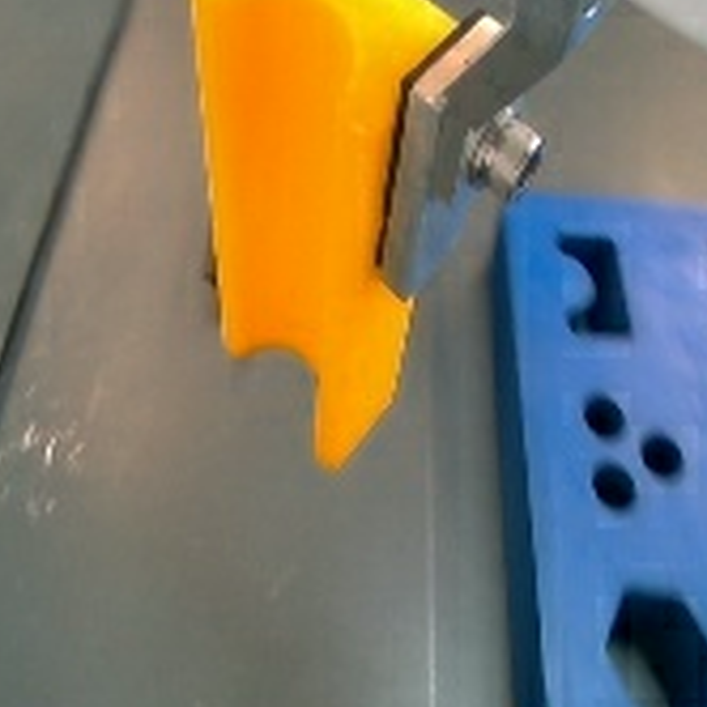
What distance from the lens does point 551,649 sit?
0.914ft

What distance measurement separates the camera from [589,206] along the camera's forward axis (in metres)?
0.382

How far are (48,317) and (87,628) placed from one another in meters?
0.151

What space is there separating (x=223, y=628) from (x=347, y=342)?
0.696 ft

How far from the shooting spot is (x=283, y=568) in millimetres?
338

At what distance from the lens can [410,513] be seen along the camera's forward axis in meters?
0.354

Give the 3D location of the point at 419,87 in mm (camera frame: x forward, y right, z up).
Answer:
(105, 10, 31)

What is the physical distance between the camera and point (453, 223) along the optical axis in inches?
4.84

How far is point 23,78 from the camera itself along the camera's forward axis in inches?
16.80

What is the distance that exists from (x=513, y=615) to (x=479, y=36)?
259 millimetres

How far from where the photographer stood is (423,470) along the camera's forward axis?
36.4 centimetres

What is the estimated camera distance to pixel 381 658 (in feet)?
1.059

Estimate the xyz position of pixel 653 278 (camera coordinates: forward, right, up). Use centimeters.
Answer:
(36.2, 15.4, 3.0)

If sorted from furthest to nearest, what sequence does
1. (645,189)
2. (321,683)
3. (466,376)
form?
(645,189) → (466,376) → (321,683)

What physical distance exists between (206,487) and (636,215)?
0.851ft

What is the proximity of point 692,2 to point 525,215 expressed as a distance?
318 millimetres

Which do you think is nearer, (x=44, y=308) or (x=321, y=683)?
(x=321, y=683)

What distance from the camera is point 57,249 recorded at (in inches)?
16.41

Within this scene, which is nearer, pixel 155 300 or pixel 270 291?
pixel 270 291

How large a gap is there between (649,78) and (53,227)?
437mm

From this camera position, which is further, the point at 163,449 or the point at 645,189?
the point at 645,189

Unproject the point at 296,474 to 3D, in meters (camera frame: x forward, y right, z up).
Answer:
(0.359, -0.031, -0.048)

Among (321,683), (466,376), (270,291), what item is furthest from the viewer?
(466,376)
